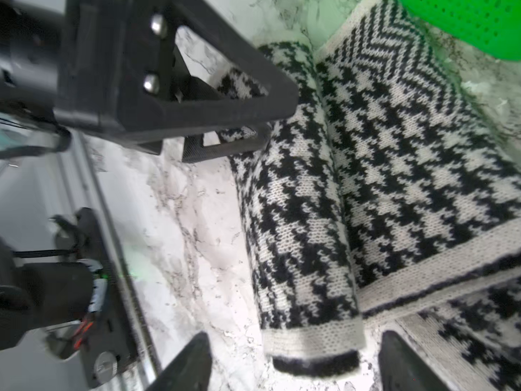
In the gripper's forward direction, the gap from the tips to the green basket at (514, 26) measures fourteen centimetres.
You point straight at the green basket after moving fifteen centimetres right and twelve centimetres up.
